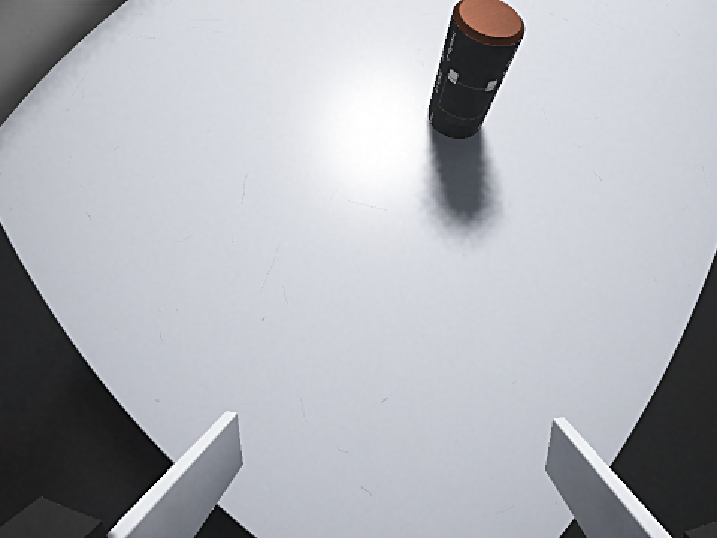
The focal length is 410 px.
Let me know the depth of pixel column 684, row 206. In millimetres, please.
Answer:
347
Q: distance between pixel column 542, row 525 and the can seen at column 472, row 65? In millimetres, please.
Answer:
372
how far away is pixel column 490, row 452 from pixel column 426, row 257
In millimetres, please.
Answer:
169
